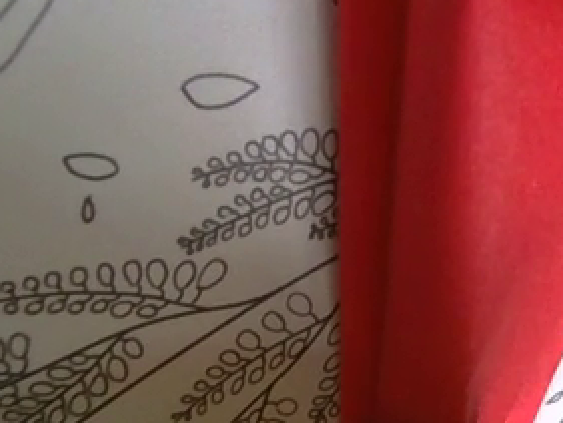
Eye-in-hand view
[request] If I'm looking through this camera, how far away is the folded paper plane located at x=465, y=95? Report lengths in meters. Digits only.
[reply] 0.078
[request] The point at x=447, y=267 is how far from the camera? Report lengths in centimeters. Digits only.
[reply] 8.5
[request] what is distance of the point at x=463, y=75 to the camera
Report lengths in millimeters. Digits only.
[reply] 77
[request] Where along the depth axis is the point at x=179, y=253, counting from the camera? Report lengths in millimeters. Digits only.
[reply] 78
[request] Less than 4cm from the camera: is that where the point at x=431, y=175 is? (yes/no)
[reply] no
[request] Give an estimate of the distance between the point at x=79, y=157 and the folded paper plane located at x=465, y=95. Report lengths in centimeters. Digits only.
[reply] 3.7
